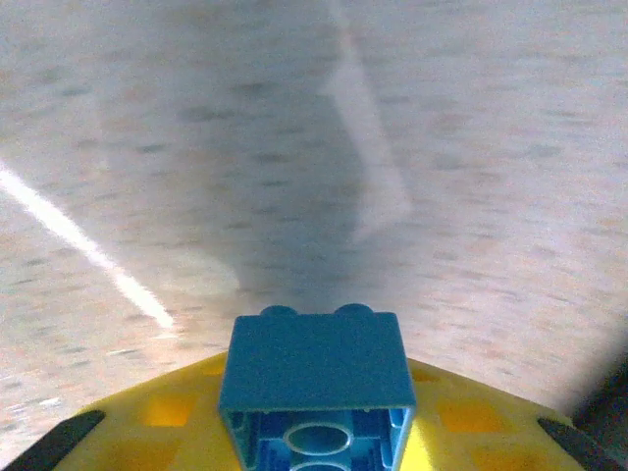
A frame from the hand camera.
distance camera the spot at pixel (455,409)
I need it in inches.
2.7in
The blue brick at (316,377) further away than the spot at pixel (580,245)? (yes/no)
no
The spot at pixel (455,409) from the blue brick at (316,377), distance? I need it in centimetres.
2.7cm
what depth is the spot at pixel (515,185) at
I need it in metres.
0.097m
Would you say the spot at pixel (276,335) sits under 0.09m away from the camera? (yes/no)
yes
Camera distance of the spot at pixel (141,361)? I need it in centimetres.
10.5cm
